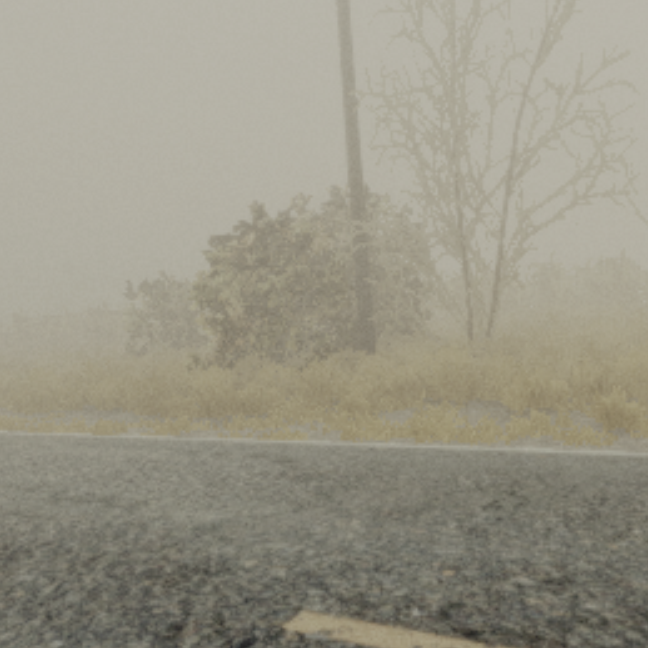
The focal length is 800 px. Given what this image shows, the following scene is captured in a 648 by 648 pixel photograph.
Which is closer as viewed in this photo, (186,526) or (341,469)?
(186,526)

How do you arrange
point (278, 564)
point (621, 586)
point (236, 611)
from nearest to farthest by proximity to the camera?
1. point (621, 586)
2. point (236, 611)
3. point (278, 564)

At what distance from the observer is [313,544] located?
4574 mm

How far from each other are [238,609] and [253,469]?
3.08 meters

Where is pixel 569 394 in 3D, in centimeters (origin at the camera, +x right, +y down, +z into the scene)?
(309, 87, 989)

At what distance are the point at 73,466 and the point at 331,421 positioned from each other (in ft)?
9.81

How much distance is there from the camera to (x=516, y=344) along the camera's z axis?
12.7 meters

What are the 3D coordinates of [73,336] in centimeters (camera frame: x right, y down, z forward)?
(-928, 44, 3064)

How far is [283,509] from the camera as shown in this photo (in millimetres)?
5376

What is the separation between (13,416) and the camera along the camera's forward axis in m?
13.9

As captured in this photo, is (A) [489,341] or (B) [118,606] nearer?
(B) [118,606]

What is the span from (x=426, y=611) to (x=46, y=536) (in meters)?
2.91

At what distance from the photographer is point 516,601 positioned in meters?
3.48

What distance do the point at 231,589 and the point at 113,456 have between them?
441cm

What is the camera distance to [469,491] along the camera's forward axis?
538 cm

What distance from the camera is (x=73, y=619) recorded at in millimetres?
3902

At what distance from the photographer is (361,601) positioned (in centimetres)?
368

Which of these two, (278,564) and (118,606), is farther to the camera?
(278,564)

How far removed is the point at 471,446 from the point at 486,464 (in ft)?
2.83

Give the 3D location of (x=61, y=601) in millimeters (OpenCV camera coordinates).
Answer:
(-1299, 1384, 4143)

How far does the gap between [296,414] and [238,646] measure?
276 inches

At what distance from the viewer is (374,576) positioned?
397 centimetres

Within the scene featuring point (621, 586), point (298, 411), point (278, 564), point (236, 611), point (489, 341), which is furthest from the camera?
point (489, 341)
